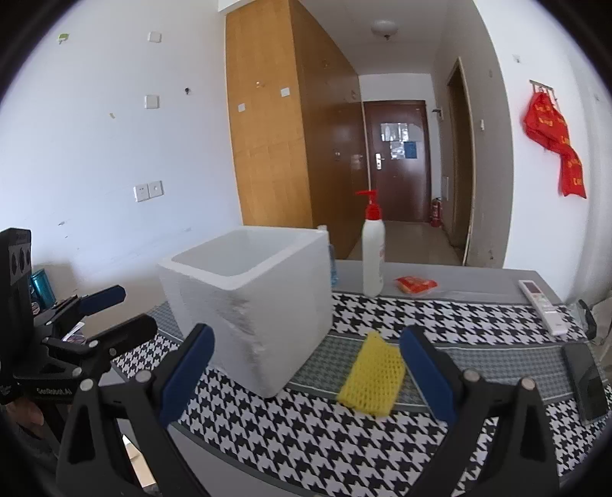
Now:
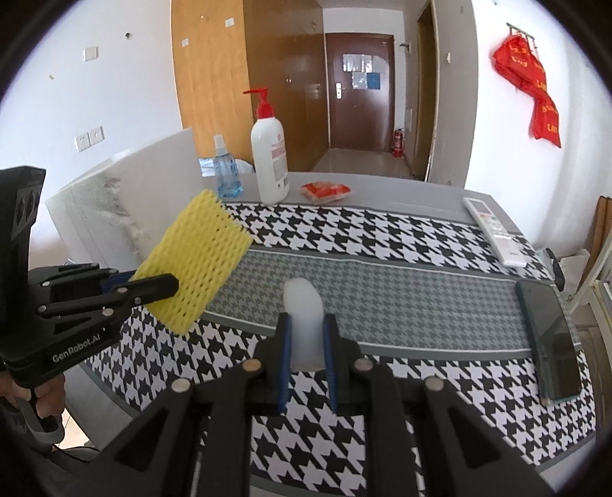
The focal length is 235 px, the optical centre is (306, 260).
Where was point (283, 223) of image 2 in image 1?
[390, 316]
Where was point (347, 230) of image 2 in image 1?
[443, 322]
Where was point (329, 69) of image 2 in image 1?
[369, 139]
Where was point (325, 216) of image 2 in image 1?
[422, 309]
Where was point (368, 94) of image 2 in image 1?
[406, 164]
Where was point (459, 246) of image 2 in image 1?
[520, 325]
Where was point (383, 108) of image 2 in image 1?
[420, 177]
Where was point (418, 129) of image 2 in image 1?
[455, 198]
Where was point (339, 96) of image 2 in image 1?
[379, 167]
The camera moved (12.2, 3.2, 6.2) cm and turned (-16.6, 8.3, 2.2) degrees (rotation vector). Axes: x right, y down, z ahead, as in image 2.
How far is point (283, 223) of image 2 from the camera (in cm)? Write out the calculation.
Match in image 1: (390, 316)
Lens distortion: too large to triangulate
Depth by eye ≈ 34.0 cm
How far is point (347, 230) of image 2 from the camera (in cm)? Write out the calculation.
Match in image 1: (443, 322)
Lens distortion: too large to triangulate
Depth by eye ≈ 31.5 cm
